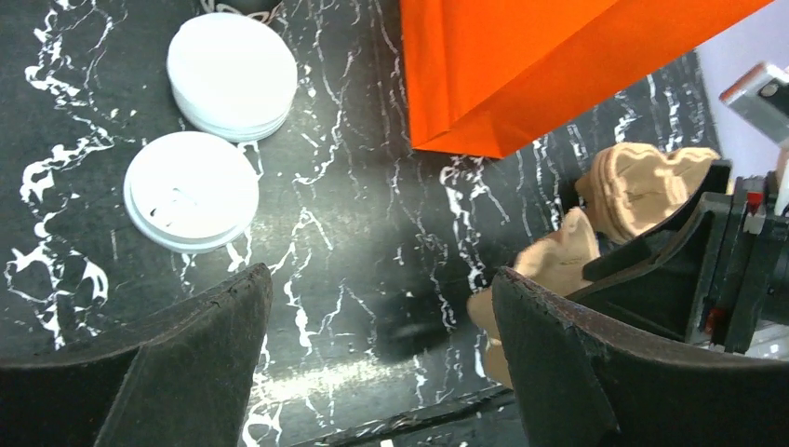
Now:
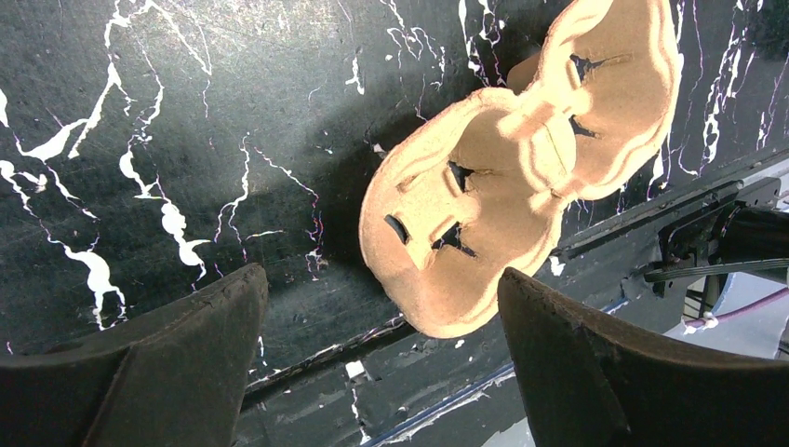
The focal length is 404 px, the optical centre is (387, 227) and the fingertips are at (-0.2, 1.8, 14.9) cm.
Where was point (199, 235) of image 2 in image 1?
[312, 329]
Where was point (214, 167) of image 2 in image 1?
[325, 293]
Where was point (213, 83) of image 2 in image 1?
[332, 253]
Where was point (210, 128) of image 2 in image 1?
[327, 274]
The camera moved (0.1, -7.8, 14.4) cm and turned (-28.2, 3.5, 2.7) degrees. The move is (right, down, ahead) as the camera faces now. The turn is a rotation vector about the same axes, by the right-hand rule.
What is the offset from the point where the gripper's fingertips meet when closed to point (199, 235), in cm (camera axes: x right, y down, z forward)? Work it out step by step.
In image 1: (312, 329)
Lens distortion: small
Corrected for the turn = (312, 329) rotated by (28.2, -3.5, -2.7) degrees = (286, 130)
Parallax in y = 130 − 235 = -105 px
Pixels from centre = 130 − 227 = -97 px
Depth = (focal length × move down − pixels from centre × move ahead) / parallax = (404 × (-7.8) − (-97) × 14.4) / (-105) = (-3151.2 − (-1396.8)) / (-105) = -1754.4 / (-105) = 16.7 cm
Right of the camera = (x − centre x) × depth / focal length = (199 − 387) × 16.7 / 404 = -7.8 cm
Down from the camera = (y − centre y) × depth / focal length = (235 − 227) × 16.7 / 404 = 0.3 cm
From the fingertips = (right, down, depth) − fingertips = (-7.8, 0.3, 16.7) − (-0.2, 1.8, 14.9) = (-7.6, -1.5, 1.8) cm
Between the fingers? no
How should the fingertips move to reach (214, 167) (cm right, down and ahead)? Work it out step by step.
In image 1: (325, 293)
Lens distortion: small
Corrected for the turn = (325, 293) rotated by (28.2, -3.5, -2.7) degrees = (294, 92)
Parallax in x = 294 − 214 = 80 px
Pixels from centre = 294 − 387 = -93 px
Depth = (focal length × move right − pixels from centre × move ahead) / parallax = (404 × 0.1 − (-93) × 14.4) / 80 = (40.4 − (-1339.2)) / 80 = 1379.6 / 80 = 17.2 cm
Right of the camera = (x − centre x) × depth / focal length = (214 − 387) × 17.2 / 404 = -7.4 cm
Down from the camera = (y − centre y) × depth / focal length = (167 − 227) × 17.2 / 404 = -2.6 cm
From the fingertips = (right, down, depth) − fingertips = (-7.4, -2.6, 17.2) − (-0.2, 1.8, 14.9) = (-7.2, -4.4, 2.3) cm
Between the fingers? no
